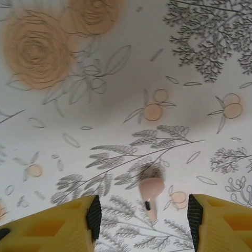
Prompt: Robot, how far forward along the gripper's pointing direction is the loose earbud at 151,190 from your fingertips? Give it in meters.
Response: around 0.031 meters

